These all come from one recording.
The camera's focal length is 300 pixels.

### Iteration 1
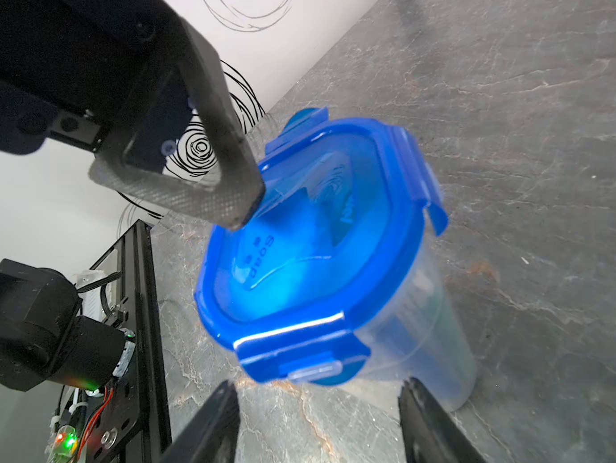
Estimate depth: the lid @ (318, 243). 87 mm
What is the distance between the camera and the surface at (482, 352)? 175 mm
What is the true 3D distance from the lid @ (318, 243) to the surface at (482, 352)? 149 mm

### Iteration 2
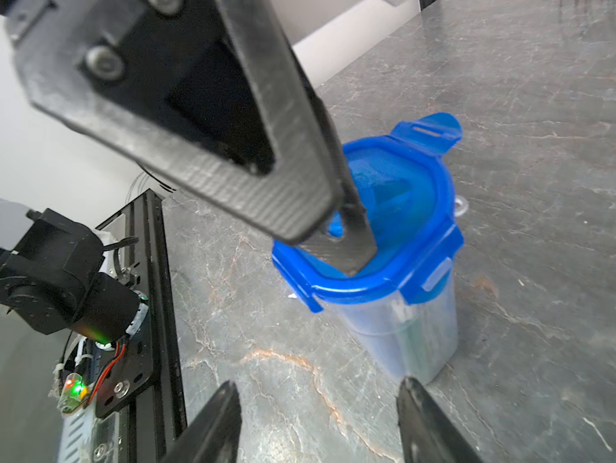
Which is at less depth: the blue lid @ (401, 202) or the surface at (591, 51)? the blue lid @ (401, 202)
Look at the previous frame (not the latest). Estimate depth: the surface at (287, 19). 580 mm
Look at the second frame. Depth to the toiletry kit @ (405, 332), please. 157 mm

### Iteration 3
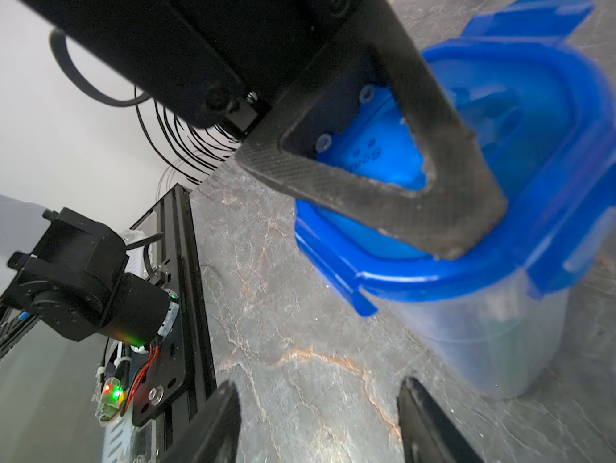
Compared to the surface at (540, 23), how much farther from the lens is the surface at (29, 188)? 445 mm
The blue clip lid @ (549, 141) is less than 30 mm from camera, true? no
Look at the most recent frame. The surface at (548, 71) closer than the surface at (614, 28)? yes
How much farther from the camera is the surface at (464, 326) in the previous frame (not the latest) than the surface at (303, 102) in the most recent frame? 133 mm
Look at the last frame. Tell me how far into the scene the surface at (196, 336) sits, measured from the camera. 328 mm
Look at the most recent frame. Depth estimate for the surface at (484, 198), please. 56 mm
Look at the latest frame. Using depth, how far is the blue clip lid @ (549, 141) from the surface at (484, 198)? 27 mm
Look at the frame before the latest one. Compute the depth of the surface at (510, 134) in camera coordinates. 313 mm
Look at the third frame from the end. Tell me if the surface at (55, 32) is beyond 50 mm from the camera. yes
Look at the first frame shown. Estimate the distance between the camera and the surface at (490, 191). 227 mm
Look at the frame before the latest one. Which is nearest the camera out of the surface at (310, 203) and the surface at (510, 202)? the surface at (310, 203)
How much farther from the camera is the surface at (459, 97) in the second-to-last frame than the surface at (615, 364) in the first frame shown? 243 mm
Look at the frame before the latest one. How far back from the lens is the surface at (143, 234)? 512 mm
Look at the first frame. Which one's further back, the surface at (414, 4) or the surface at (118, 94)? the surface at (414, 4)
